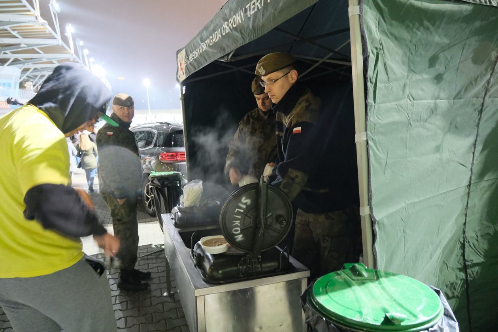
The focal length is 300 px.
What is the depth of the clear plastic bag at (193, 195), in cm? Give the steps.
Edges: (195, 179), (188, 207)
True size ≈ 26.5 cm
Size in the image = sqrt((195 - 188)^2 + (207 - 179)^2) = 29 px
Depth = focal length * true size / size in the image = 300 * 26.5 / 29 = 274.1 cm
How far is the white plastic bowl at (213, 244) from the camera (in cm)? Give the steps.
Edges: (202, 247), (228, 243)
True size ≈ 15.5 cm
Size in the image = sqrt((228 - 202)^2 + (247 - 243)^2) = 26 px
Depth = focal length * true size / size in the image = 300 * 15.5 / 26 = 178.8 cm
